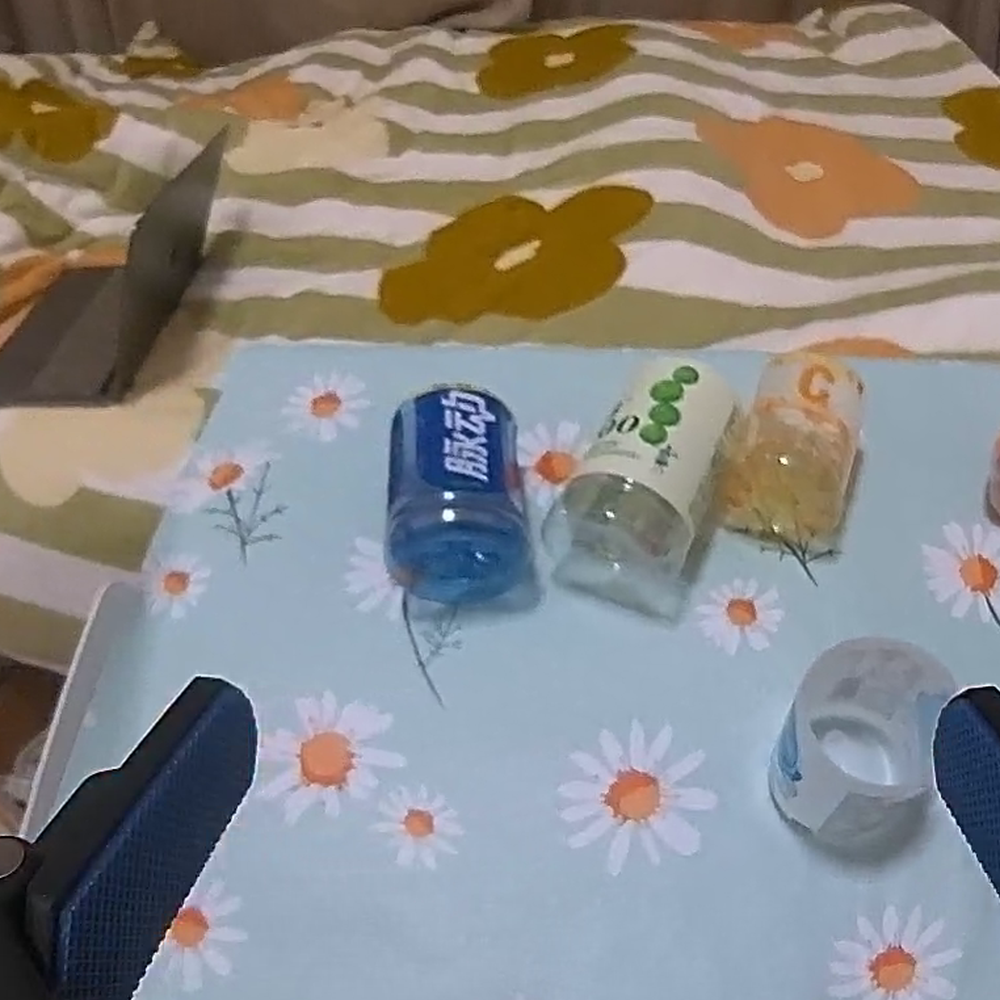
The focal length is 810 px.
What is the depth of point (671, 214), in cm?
85.7
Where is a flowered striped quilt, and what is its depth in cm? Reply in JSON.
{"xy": [841, 183], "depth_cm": 97.1}
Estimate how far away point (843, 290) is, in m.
0.804
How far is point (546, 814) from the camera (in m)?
0.309
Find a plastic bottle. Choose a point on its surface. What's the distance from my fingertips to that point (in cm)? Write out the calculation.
Where the fingertips would meet: at (598, 666), depth ≈ 13.1 cm
Plastic bottle: at (456, 503), depth ≈ 34.2 cm
Forward = object depth − fingertip depth = 34.2 − 13.1 = 21.1 cm
Right of the fingertips ≈ -6.1 cm
Down from the fingertips ≈ -1.4 cm
Straight-line distance = √(forward² + right² + down²) = √(21.1² + (-6.1)² + (-1.4)²) = 22.0 cm
